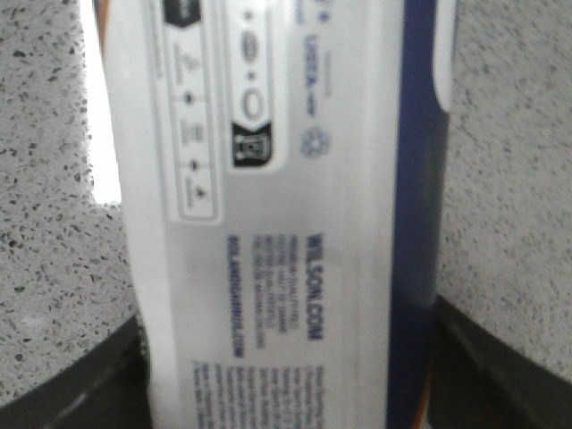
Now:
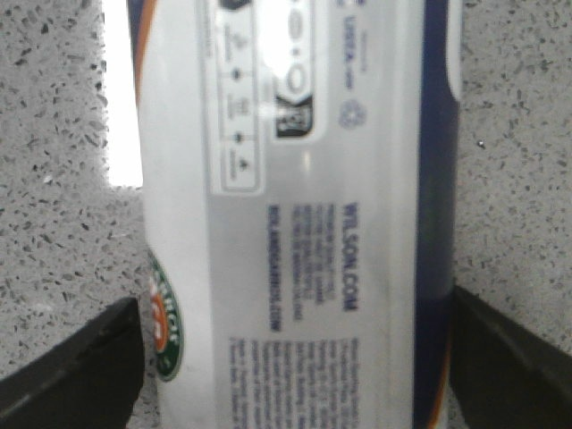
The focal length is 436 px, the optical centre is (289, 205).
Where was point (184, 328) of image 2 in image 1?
moved
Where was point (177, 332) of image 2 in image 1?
moved
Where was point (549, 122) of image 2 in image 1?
[494, 117]
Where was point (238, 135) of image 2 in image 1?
moved
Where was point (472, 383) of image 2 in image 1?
on the gripper
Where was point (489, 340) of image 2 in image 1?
on the gripper
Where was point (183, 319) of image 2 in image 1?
moved
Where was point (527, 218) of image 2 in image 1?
[482, 197]
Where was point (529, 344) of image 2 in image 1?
on the gripper
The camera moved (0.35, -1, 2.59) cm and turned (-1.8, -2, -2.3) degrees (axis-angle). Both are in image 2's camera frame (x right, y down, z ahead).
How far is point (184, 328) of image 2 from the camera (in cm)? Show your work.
Same point in image 1: it moved, so can't triangulate
Depth ≈ 8.1 cm
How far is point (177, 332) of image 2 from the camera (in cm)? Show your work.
Same point in image 1: it moved, so can't triangulate
Depth ≈ 8.2 cm
